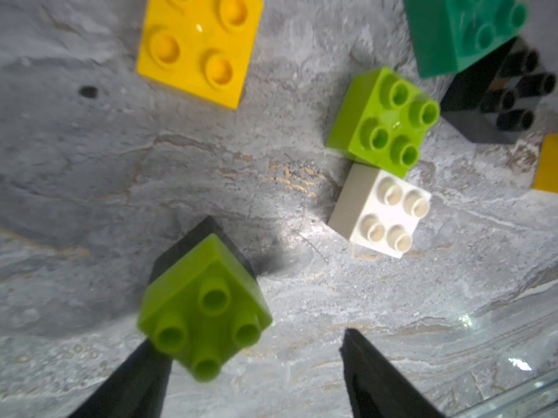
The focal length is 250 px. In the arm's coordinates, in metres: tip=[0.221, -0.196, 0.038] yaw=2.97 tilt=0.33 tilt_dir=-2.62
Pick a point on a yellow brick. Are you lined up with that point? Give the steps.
Yellow brick: at (198, 38)
Spot straight below the gripper: (242, 298)
Error right in the picture ≈ -0.015 m
Error up in the picture ≈ 0.101 m
Picture right, in the arm's axes = (cos(yaw), sin(yaw)) = (cos(2.97), sin(2.97)) = (-0.985, 0.171)
Picture up, in the arm's axes = (-sin(yaw), cos(yaw)) = (-0.171, -0.985)
Move = error right · picture right + error up · picture up = -0.015 · (-0.985, 0.171) + 0.101 · (-0.171, -0.985) = (-0.002, -0.102) m
Goal = tip + move = (0.221, -0.196) + (-0.002, -0.102) = (0.219, -0.298) m
Distance to move = √((-0.002)² + (-0.102)²) = 0.102 m
Lined up (within 0.02 m)? 0.102 ≥ 0.02, so no
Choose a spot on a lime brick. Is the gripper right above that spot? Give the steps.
Lime brick: at (387, 115)
Spot straight below the gripper: (242, 298)
Error right in the picture ≈ 0.055 m
Error up in the picture ≈ 0.081 m
Picture right, in the arm's axes = (cos(yaw), sin(yaw)) = (cos(2.97), sin(2.97)) = (-0.985, 0.171)
Picture up, in the arm's axes = (-sin(yaw), cos(yaw)) = (-0.171, -0.985)
Move = error right · picture right + error up · picture up = 0.055 · (-0.985, 0.171) + 0.081 · (-0.171, -0.985) = (-0.068, -0.070) m
Goal = tip + move = (0.221, -0.196) + (-0.068, -0.070) = (0.153, -0.266) m
Distance to move = √((-0.068)² + (-0.070)²) = 0.098 m
Lined up (within 0.02 m)? 0.098 ≥ 0.02, so no
